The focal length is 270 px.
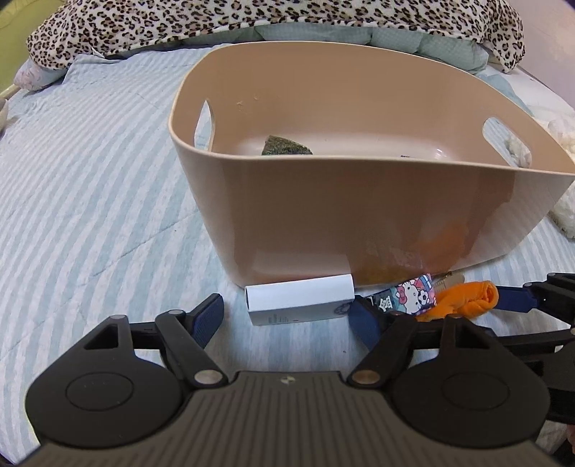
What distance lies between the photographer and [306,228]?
0.104 metres

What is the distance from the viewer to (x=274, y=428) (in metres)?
0.044

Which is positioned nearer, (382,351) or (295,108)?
(382,351)

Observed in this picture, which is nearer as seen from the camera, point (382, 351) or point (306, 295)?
point (382, 351)

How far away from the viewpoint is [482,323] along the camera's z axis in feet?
0.514

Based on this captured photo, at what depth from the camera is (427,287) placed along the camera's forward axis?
0.147 metres

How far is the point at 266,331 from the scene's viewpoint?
0.152m

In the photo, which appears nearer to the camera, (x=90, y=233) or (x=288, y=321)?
(x=288, y=321)

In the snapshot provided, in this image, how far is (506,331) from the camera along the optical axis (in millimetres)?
151

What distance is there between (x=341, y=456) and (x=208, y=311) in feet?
0.318

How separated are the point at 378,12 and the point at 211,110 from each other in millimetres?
550

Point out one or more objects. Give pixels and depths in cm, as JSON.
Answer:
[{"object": "rolled orange cloth", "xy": [467, 303], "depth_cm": 14.5}, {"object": "leopard-print blanket", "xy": [251, 21], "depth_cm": 47.0}, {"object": "white box", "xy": [300, 300], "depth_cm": 13.5}, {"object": "Hello Kitty box", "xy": [405, 296], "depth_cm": 14.3}, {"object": "beige tub", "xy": [359, 200], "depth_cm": 9.3}]

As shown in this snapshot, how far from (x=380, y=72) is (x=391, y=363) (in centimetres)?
26.2

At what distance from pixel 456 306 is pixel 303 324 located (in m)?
0.101

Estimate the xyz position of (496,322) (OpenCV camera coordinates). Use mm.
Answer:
(165, 70, 156)

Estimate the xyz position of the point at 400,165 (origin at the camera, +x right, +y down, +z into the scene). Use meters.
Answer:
(0.036, -0.022, 0.080)

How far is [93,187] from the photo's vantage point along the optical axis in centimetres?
21.5

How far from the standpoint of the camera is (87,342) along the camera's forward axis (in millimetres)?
66
